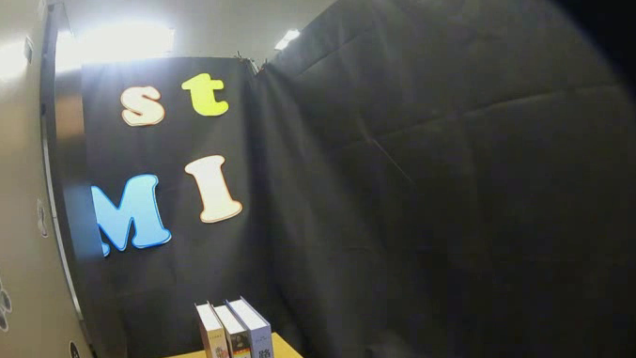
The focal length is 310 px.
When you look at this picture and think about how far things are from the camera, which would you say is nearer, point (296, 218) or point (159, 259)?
point (159, 259)
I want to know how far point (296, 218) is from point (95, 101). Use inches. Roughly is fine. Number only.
41
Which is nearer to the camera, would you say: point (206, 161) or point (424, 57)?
point (424, 57)
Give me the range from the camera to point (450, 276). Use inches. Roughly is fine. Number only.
27
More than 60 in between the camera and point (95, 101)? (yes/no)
no
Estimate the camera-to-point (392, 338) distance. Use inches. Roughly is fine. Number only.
31
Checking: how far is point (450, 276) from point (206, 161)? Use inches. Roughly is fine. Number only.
40
